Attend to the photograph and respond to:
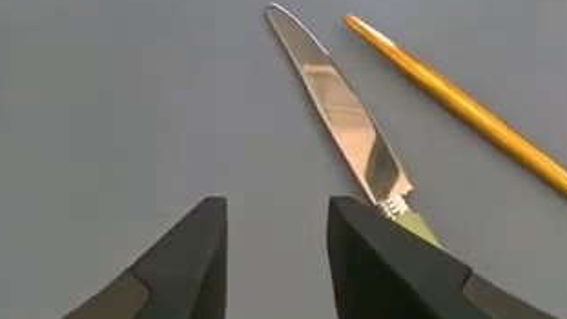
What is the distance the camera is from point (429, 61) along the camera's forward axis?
0.874 ft

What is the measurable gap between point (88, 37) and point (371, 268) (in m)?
0.224

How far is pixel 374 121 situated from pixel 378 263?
17.0 cm

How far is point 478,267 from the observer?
217mm

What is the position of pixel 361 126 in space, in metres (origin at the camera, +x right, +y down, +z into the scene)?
(0.031, -0.014, 0.244)

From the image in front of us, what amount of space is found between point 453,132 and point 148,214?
0.413 ft

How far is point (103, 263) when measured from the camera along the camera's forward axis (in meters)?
0.211

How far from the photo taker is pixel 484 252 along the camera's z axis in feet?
0.720

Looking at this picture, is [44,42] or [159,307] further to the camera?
[44,42]

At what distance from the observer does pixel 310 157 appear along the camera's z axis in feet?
0.779

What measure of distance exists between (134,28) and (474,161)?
0.530ft

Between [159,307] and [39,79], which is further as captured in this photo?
[39,79]

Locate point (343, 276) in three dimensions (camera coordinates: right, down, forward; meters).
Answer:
(0.009, 0.018, 0.097)

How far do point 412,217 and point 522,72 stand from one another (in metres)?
0.091

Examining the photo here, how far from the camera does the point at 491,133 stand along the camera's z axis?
0.244 meters

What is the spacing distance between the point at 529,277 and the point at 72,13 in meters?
0.227

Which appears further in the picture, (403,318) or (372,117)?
(372,117)

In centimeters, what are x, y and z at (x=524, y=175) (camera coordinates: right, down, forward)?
(9.1, 0.6, 23.7)

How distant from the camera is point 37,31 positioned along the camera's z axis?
0.270 meters

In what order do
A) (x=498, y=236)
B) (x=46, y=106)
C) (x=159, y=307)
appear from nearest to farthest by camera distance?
(x=159, y=307) < (x=498, y=236) < (x=46, y=106)

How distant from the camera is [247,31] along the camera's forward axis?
0.273 metres

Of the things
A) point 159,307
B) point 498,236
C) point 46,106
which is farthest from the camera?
point 46,106

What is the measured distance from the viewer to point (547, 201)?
231 mm
